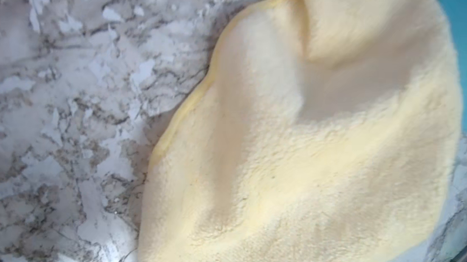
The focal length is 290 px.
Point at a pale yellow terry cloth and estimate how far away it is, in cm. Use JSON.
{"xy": [302, 158], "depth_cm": 14.2}
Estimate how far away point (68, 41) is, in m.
0.133
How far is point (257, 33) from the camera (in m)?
0.152
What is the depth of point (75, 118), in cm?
13.7
